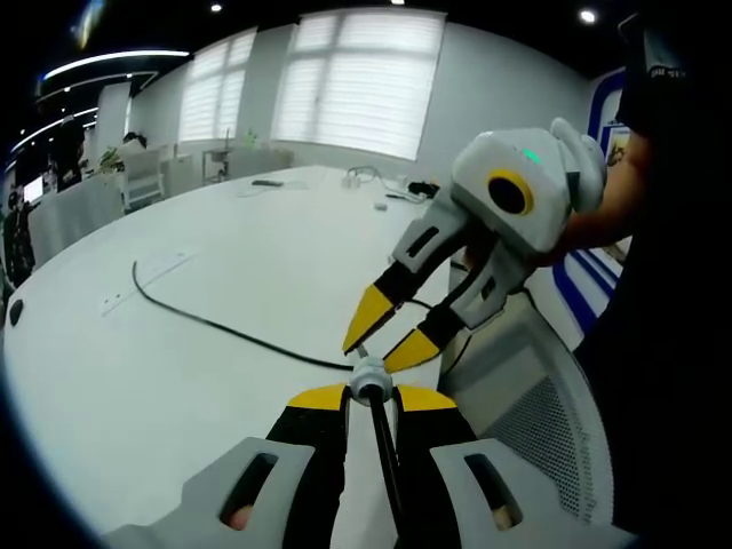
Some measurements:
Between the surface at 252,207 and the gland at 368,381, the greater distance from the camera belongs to the surface at 252,207.
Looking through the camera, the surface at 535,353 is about 224 mm away.
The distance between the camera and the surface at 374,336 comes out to 388 mm.
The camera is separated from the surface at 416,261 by 160 mm.
